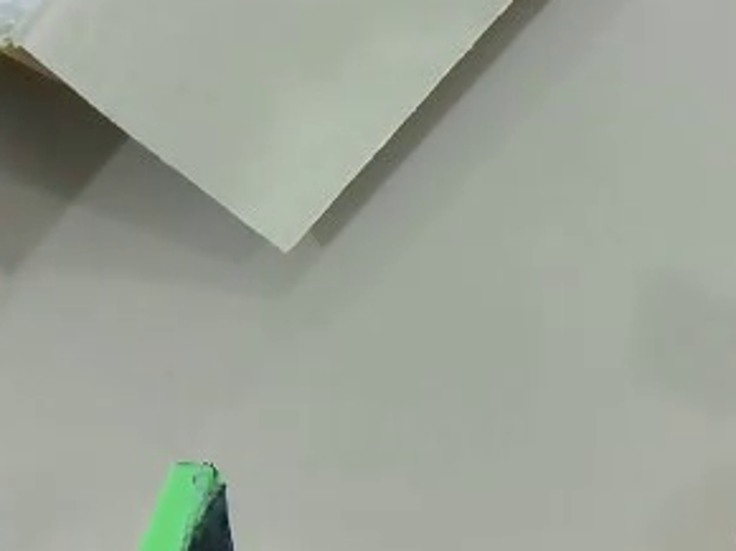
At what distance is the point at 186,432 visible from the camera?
0.38 meters

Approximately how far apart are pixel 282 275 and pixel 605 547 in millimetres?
171

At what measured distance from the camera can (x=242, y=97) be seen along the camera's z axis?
317 millimetres

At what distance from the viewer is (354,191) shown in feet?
1.22

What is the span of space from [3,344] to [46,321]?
0.083 ft

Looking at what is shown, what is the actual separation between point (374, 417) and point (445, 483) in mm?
39

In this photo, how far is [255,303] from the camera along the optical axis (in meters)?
0.38

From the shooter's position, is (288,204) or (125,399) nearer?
(288,204)

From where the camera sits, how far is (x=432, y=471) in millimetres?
364

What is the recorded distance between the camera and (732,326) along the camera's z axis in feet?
1.14

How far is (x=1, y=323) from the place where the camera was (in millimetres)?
392

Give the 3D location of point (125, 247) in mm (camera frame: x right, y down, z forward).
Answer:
(-104, -12, 384)

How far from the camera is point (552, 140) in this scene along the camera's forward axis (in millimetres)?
360

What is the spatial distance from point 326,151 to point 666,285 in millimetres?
144

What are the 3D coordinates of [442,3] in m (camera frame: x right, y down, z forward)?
(0.026, -0.100, 0.327)

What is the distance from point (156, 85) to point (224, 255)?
9.3 cm

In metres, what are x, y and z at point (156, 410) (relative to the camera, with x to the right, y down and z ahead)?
(-0.091, 0.056, 0.381)

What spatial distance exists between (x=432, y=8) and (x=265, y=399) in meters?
0.17

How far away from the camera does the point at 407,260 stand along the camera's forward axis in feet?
1.20

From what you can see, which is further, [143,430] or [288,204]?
[143,430]
